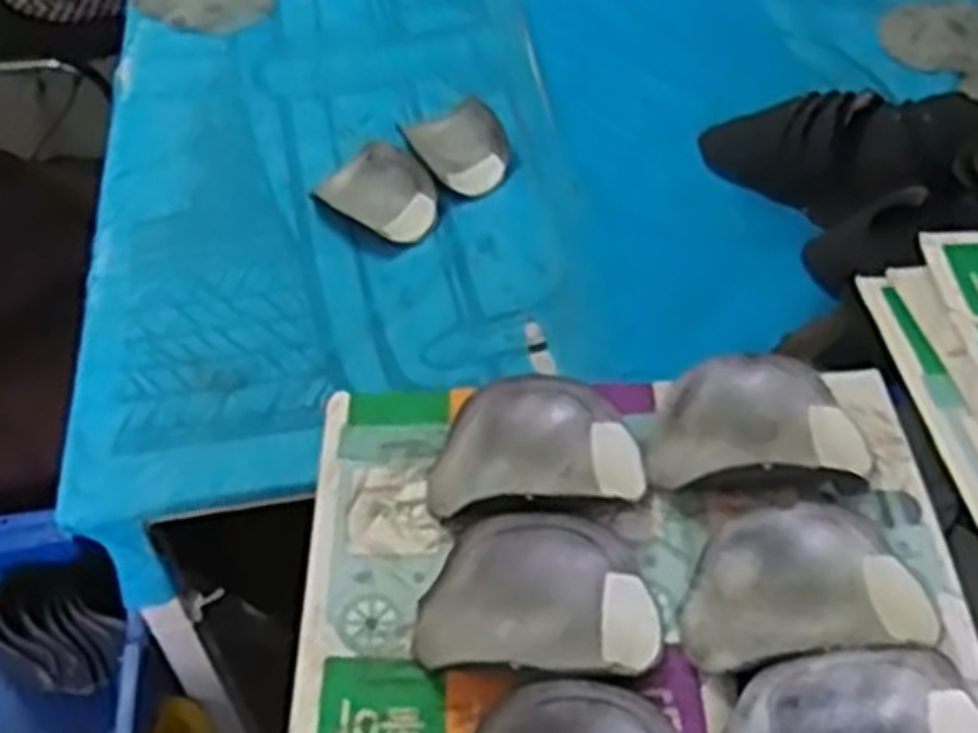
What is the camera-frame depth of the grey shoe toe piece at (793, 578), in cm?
67.5
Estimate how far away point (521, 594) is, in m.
0.675
